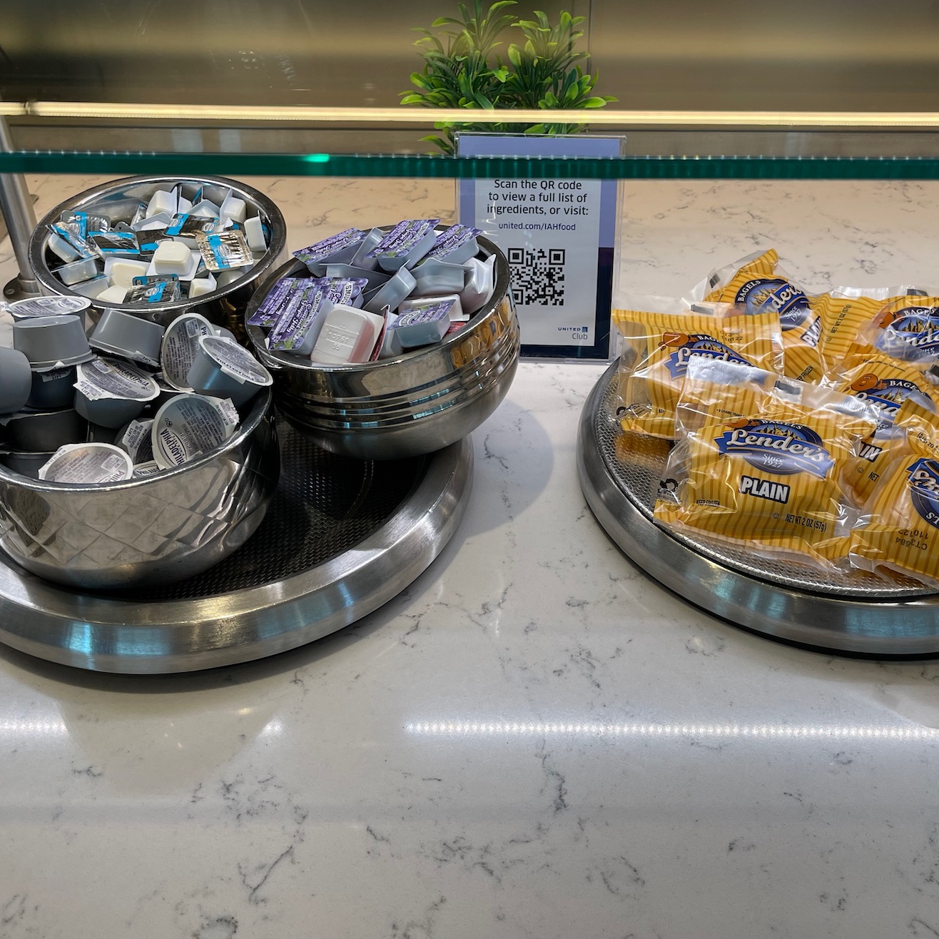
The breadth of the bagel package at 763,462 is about 12.0 centimeters.
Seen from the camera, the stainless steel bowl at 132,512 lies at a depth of 69.4 centimeters.
